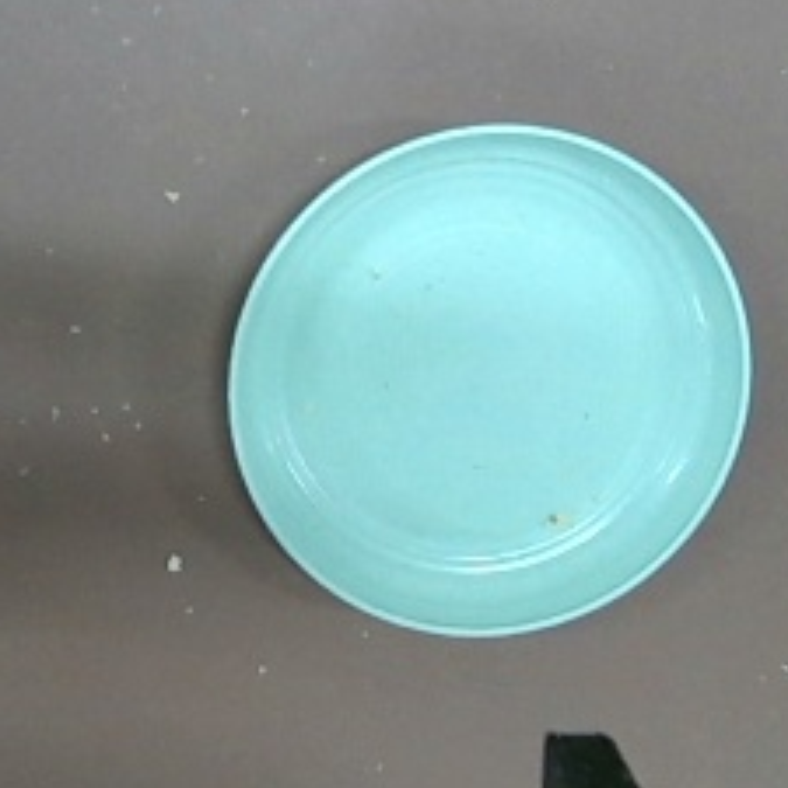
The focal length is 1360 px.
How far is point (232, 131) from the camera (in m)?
0.511
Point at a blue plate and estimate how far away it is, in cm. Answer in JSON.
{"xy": [488, 372], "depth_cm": 52.7}
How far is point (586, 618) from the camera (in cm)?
55.2
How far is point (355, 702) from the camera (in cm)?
55.3
